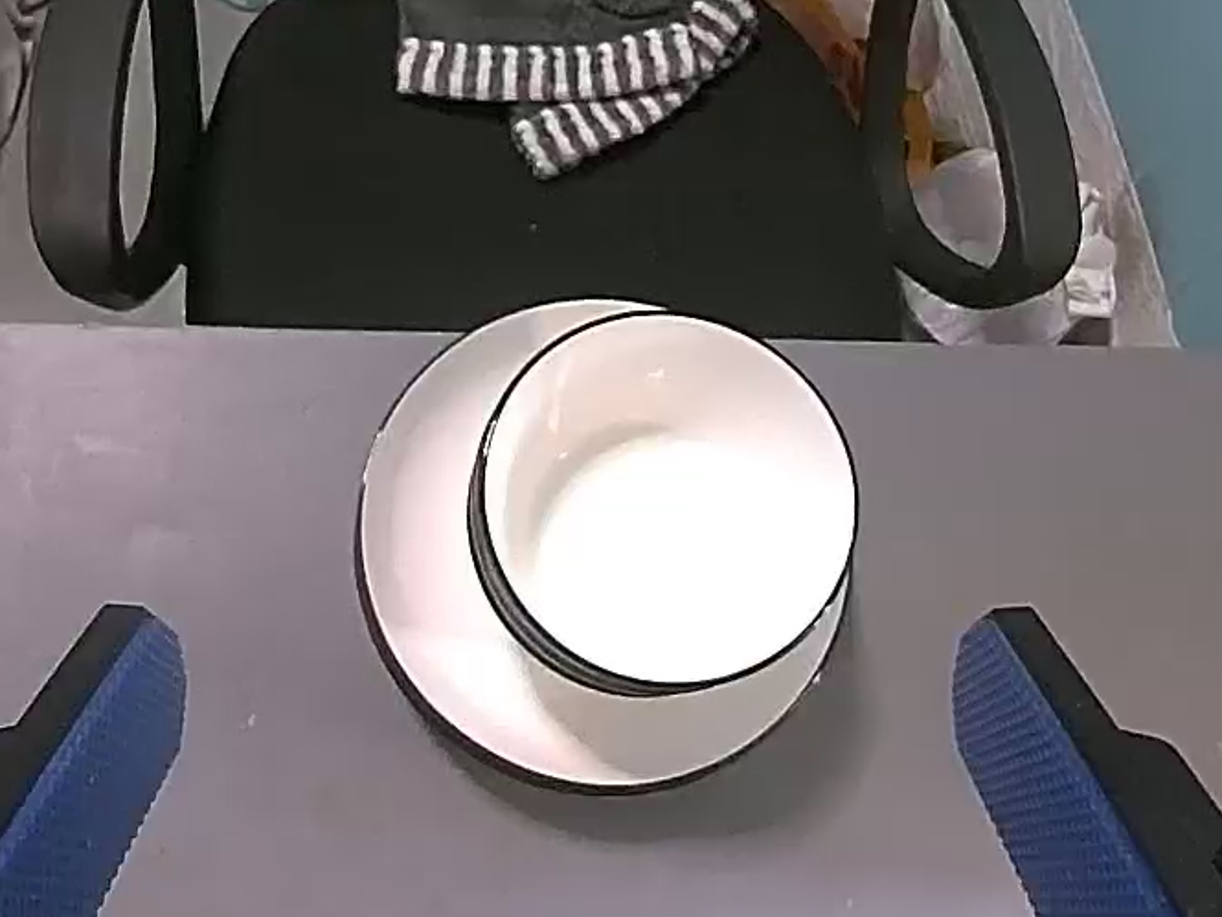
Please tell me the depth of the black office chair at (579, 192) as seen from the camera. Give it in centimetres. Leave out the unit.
70.9
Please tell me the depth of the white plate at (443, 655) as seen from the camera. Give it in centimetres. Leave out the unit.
34.5
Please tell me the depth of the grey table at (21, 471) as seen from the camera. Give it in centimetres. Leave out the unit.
37.7
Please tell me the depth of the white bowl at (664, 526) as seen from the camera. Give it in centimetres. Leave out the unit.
30.2
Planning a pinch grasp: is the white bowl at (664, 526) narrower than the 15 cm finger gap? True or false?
true
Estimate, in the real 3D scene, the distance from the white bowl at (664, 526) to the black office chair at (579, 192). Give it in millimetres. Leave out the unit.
427
